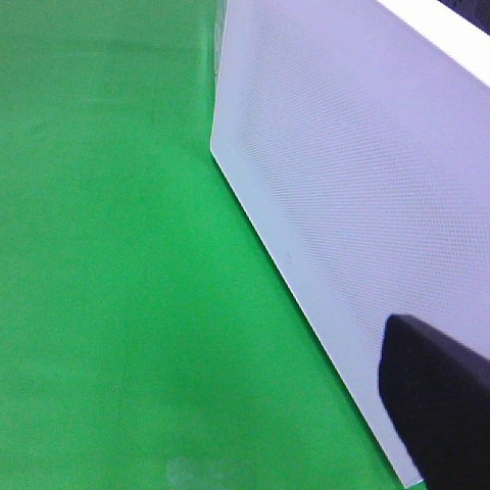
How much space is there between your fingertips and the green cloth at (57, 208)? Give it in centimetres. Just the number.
40.2
